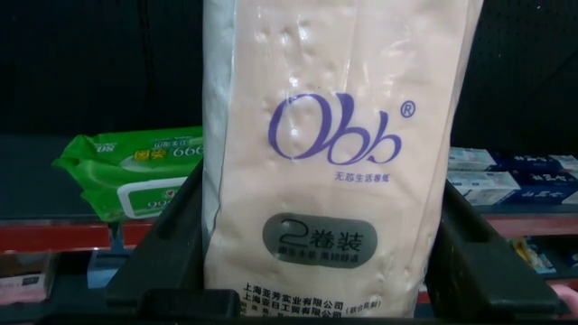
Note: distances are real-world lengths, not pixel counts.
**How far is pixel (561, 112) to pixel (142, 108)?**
101 centimetres

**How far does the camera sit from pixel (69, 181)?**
40 centimetres

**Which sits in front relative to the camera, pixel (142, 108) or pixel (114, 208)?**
pixel (114, 208)

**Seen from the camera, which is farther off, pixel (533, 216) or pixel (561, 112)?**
pixel (561, 112)

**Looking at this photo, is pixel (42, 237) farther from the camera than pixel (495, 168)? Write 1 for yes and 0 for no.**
0

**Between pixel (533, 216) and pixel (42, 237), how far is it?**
76 centimetres

